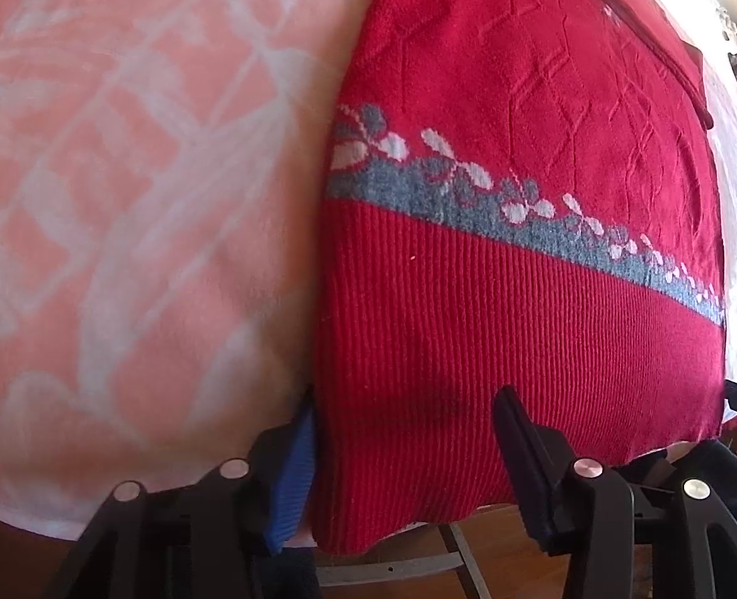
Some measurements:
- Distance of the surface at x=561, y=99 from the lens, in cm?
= 16.2
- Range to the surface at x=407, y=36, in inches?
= 4.9
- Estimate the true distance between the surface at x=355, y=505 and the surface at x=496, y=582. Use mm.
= 923
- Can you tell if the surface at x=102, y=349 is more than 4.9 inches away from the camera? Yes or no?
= No.
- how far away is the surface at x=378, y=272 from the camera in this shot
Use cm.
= 11.4
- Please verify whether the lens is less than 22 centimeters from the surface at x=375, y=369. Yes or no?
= Yes.
